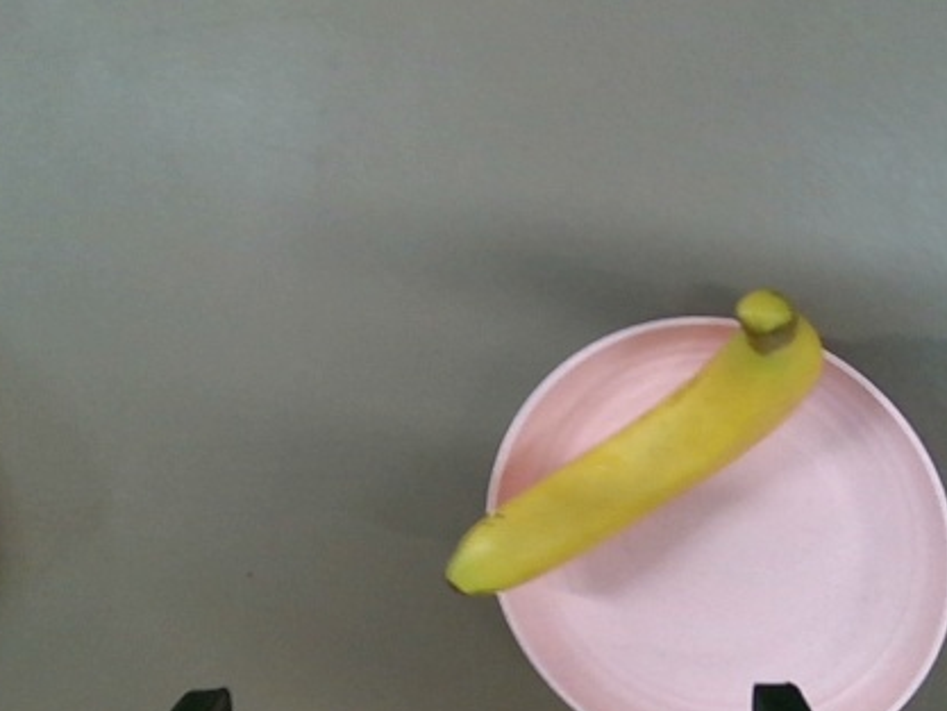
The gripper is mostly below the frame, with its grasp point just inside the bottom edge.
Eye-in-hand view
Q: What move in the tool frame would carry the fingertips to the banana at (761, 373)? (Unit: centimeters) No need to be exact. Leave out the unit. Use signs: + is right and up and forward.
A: (9, 4, 17)
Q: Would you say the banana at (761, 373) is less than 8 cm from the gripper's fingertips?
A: No.
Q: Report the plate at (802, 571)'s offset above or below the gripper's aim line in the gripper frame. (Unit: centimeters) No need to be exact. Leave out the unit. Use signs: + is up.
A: -5
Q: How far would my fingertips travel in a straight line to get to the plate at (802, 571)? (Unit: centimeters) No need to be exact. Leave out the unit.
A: 24
